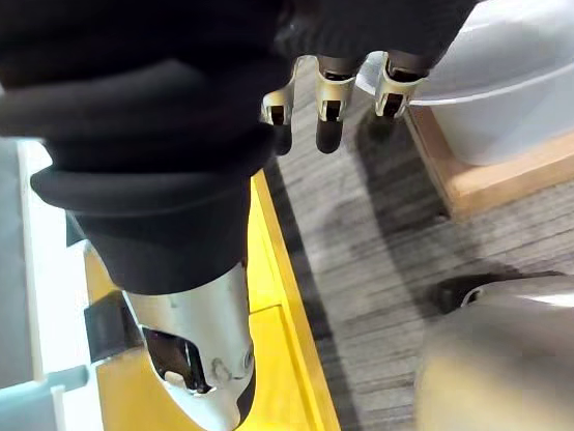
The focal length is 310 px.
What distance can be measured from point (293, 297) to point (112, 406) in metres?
0.43

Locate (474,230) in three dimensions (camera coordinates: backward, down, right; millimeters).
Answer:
(-562, 27, 333)

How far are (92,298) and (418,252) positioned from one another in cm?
66.2

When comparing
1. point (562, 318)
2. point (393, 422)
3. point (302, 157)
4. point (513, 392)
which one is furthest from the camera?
point (302, 157)

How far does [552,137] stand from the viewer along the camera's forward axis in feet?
1.19

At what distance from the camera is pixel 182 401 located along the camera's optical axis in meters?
0.07

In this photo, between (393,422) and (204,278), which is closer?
(204,278)

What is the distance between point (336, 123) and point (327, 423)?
45.5 cm

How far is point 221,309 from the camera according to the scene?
0.06 meters

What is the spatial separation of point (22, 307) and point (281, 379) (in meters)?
0.78

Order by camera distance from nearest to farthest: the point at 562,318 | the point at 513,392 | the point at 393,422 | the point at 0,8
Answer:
the point at 0,8 → the point at 513,392 → the point at 562,318 → the point at 393,422

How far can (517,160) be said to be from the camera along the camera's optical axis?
38.1 cm

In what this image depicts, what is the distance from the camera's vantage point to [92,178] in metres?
0.05

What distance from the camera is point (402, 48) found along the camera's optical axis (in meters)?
0.08

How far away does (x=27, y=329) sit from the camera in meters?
0.81

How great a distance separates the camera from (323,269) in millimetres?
686

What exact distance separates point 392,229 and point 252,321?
32.7cm

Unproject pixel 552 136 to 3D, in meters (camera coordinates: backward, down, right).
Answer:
(-0.358, -0.090, 0.301)

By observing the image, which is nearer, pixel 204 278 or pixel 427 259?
pixel 204 278

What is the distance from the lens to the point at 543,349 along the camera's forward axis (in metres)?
0.12

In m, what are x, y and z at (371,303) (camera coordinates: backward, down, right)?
(-0.629, 0.175, 0.170)

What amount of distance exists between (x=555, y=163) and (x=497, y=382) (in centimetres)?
38.4
